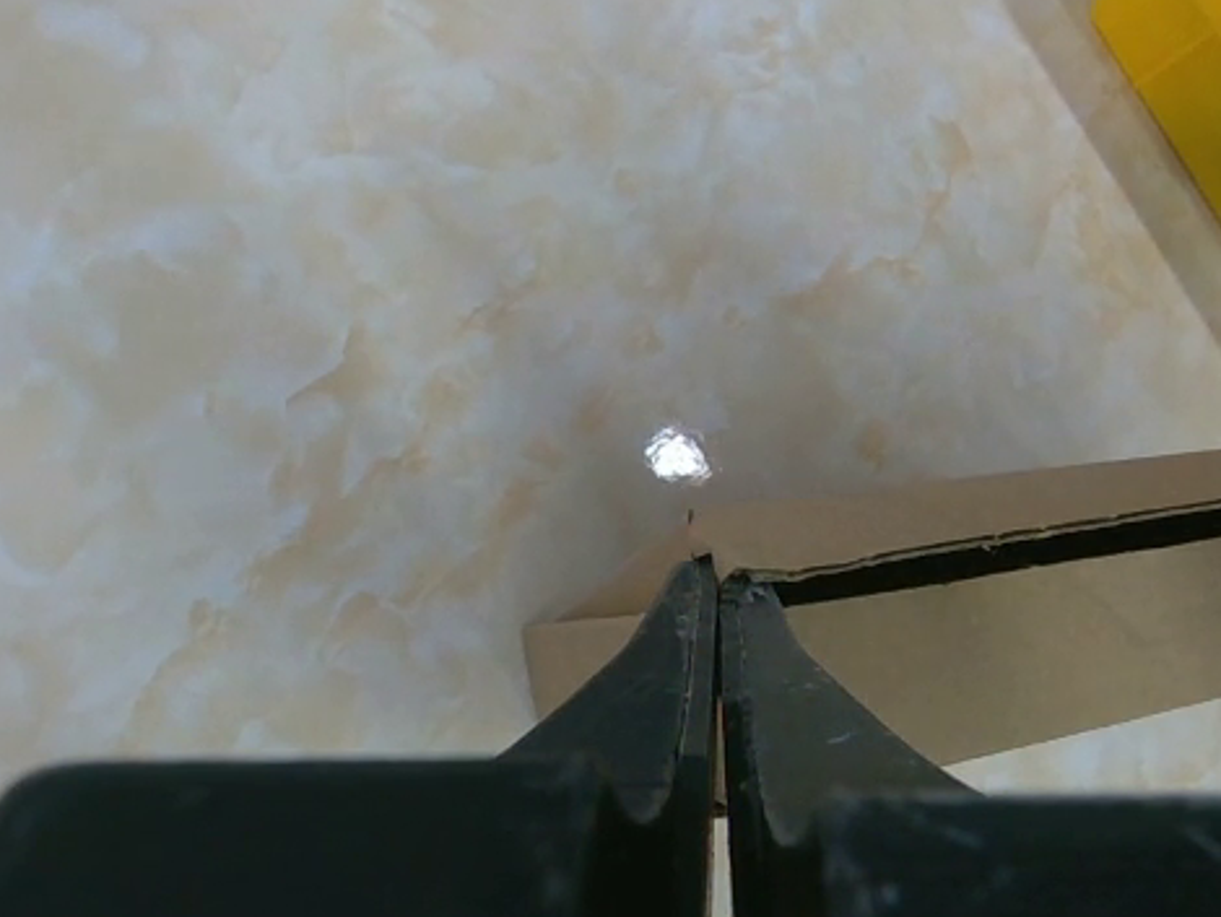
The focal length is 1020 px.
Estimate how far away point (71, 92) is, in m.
0.257
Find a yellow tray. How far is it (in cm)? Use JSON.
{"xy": [1183, 22], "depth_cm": 34.3}
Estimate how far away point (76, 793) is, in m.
0.034
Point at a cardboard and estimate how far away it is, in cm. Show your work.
Location: (975, 666)
Opposite edges: (1021, 473), (1050, 736)
Size in pixels = √((1050 - 1021)² + (736 - 473)²) = 265 px
True size ≈ 4.5 cm
Depth = focal length × true size / size in pixels = 1020 × 4.5 / 265 = 17.3 cm
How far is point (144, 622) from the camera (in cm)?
24.3
